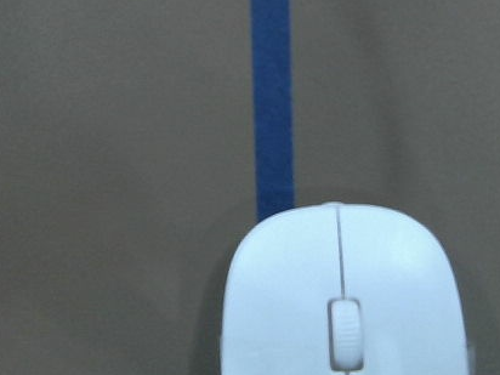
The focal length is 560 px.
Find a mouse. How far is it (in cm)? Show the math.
Pixel: (344, 305)
Opposite edges: (223, 299), (459, 299)
Size in pixels = 459 - 223 = 236 px
Physical size: about 5.2 cm
Depth = focal length * physical size / size in pixels = 560 * 5.2 / 236 = 12.3 cm
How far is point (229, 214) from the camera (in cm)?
15.1
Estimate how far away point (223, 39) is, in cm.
14.8
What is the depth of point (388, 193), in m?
0.152
